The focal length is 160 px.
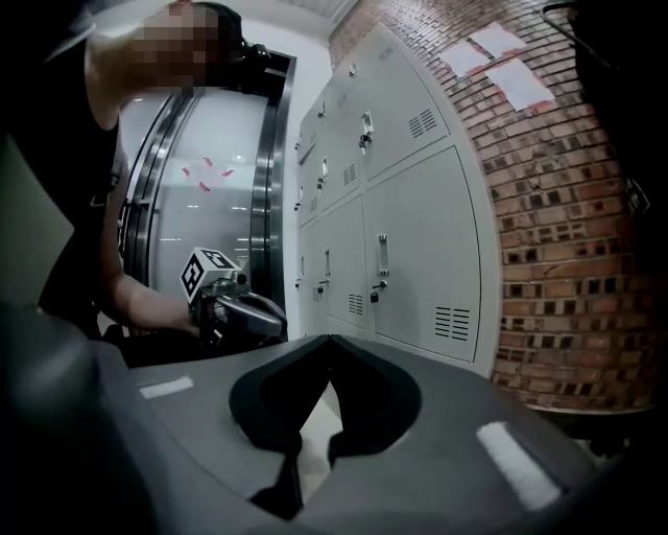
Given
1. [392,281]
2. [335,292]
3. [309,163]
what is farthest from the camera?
[309,163]

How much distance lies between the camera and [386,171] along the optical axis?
1.308 feet

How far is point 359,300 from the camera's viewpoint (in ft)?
1.629

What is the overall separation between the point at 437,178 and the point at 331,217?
0.435 meters

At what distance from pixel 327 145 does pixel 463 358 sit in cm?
94.5

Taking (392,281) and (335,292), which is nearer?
(392,281)

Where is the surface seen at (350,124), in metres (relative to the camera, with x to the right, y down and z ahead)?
(0.067, -0.581, 0.532)

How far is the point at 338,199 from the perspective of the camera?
599 mm

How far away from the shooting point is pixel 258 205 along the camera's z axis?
0.996 metres

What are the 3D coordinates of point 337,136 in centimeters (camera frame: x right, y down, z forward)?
(1.6, -58.4, 60.8)

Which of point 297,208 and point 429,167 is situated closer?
point 429,167

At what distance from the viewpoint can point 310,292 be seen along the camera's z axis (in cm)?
80.3

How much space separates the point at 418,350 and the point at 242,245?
1117 millimetres

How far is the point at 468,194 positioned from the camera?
232mm

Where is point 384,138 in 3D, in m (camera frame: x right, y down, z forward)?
(0.154, -0.382, 0.394)

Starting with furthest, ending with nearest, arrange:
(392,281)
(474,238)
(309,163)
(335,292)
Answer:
(309,163) → (335,292) → (392,281) → (474,238)

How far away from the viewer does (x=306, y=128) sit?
3.022 feet

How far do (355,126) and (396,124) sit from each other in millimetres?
226

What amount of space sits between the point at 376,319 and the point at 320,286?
334 mm

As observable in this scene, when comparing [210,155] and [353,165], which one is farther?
[210,155]

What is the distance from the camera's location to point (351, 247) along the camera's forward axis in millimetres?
536

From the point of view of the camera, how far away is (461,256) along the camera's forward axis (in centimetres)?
24.9

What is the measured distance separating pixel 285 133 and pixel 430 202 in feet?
4.287
